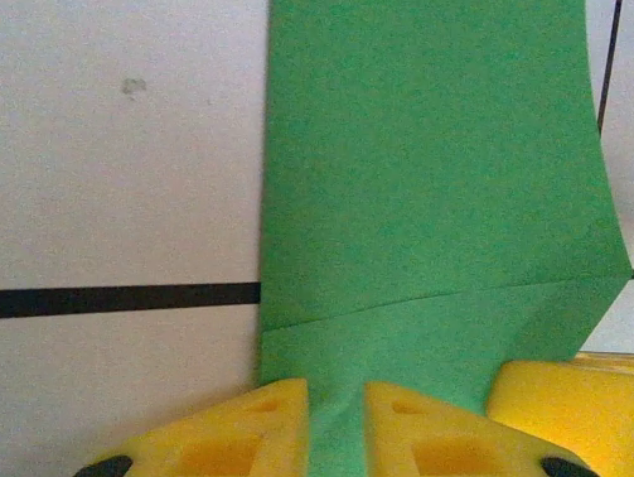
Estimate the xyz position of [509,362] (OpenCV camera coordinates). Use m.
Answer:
(0.050, 0.032, 0.130)

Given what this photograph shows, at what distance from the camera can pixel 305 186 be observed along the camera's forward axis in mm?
91

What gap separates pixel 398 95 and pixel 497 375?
3.14 inches

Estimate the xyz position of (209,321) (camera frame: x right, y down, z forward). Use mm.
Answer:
(-18, 14, 85)

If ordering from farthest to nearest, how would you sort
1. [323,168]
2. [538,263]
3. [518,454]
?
[538,263] → [323,168] → [518,454]

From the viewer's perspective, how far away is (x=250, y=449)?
0.237ft

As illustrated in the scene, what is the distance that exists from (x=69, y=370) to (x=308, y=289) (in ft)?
0.137

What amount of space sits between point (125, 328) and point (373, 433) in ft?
0.134

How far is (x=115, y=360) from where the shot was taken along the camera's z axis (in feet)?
0.252

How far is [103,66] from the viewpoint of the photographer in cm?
6.9

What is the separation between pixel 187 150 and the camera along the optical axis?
78 millimetres

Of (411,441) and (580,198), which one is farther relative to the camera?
(580,198)

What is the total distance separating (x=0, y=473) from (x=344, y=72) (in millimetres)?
83

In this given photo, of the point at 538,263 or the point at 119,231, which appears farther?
the point at 538,263

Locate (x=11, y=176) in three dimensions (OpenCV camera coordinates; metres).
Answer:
(-0.040, -0.008, 0.065)

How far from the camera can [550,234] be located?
14.3 cm

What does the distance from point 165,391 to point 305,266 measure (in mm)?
32

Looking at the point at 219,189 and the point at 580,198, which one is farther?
the point at 580,198

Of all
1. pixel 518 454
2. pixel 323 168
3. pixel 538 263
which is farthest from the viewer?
pixel 538 263

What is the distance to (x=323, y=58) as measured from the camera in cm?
8.9

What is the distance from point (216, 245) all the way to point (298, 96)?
3.0cm

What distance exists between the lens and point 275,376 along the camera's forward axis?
3.70 inches

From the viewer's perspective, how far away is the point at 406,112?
104 mm
